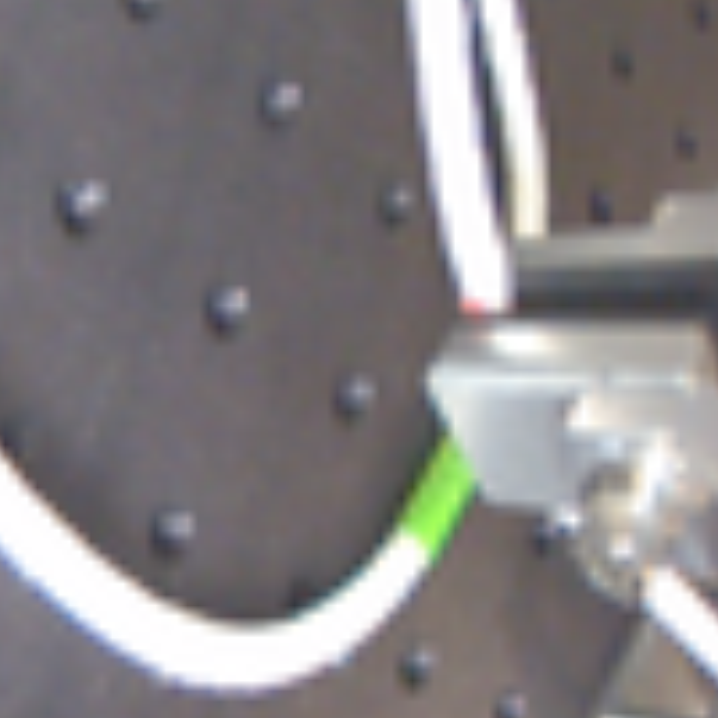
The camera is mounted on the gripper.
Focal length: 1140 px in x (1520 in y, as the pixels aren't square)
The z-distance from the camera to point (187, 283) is 6 inches.
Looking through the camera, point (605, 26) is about 8 inches away.
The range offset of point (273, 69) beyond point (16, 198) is 1 inch.
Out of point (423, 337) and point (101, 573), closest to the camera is point (101, 573).
